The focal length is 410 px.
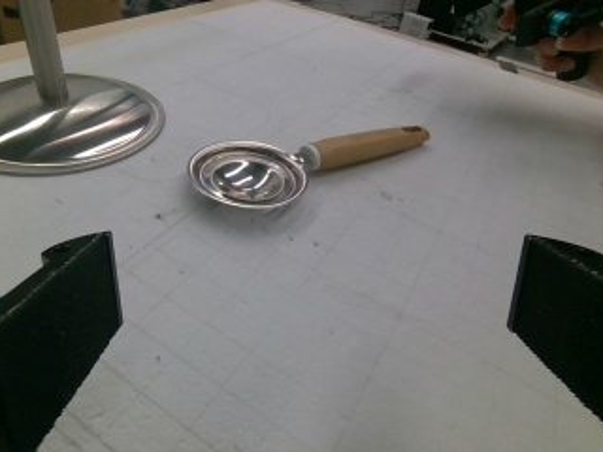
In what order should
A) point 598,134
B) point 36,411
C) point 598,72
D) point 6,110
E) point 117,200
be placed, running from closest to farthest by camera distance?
point 36,411 < point 117,200 < point 6,110 < point 598,72 < point 598,134

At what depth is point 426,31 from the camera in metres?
2.89

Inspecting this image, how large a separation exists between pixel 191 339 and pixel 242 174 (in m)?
0.12

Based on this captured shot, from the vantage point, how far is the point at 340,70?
448mm

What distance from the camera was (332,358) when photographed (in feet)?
0.58

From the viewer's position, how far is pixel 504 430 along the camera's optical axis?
0.550ft

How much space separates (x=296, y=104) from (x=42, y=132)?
0.20m

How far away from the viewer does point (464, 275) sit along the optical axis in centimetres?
23.3

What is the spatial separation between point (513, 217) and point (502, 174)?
5.8 cm

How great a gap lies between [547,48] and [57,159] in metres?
0.40

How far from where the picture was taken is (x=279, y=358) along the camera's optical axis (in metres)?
0.17

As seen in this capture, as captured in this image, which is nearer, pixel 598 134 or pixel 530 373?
pixel 530 373

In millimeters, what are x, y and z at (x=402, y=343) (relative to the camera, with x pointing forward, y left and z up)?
(190, -46, -54)

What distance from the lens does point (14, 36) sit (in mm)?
1332

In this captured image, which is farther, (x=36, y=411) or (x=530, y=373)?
(x=530, y=373)

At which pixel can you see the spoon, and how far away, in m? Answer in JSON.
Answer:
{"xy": [289, 168], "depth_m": 0.271}

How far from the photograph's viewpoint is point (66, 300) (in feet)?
0.23

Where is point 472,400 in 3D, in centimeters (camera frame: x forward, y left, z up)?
(17.5, -7.1, -7.3)
